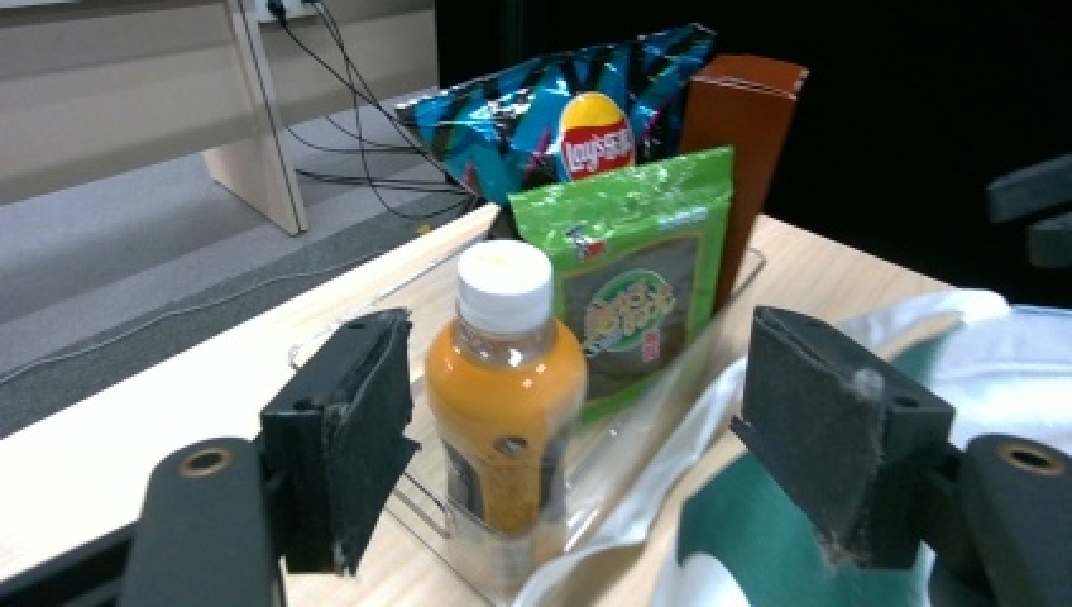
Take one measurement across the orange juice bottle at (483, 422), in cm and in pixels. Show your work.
Physical size ≈ 4.9 cm
Opposite edges: (436, 422), (572, 422)
Apparent size = 572 − 436 = 136 px
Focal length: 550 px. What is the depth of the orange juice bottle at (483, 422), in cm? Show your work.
Depth = focal length × physical size / apparent size = 550 × 4.9 / 136 = 19.8 cm
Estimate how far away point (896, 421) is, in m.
0.066
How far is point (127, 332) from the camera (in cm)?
128.9
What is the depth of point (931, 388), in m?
0.228
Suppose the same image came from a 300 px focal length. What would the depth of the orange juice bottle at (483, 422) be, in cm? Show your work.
Depth = focal length × physical size / apparent size = 300 × 4.9 / 136 = 10.8 cm
